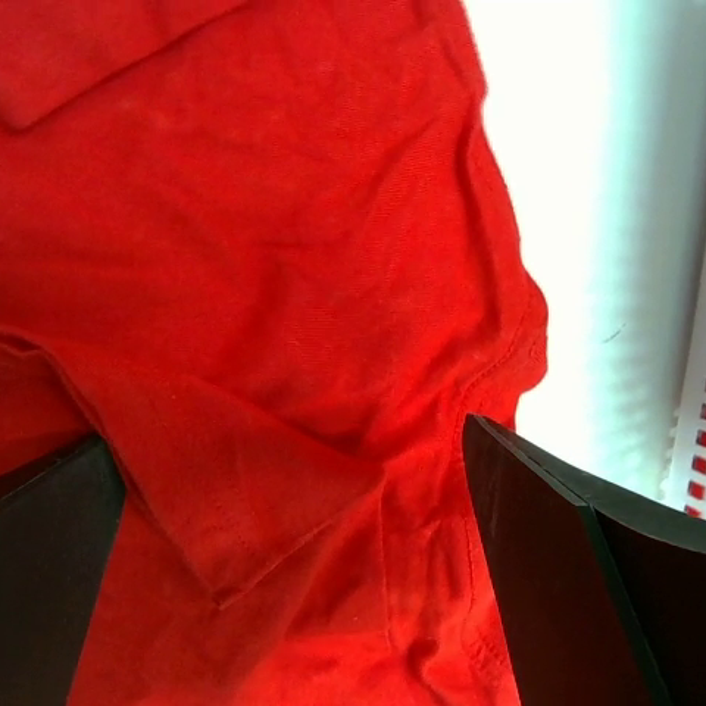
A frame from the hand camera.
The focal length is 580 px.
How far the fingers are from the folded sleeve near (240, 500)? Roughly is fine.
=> The distance separating the folded sleeve near (240, 500) from the fingertips is 3 centimeters.
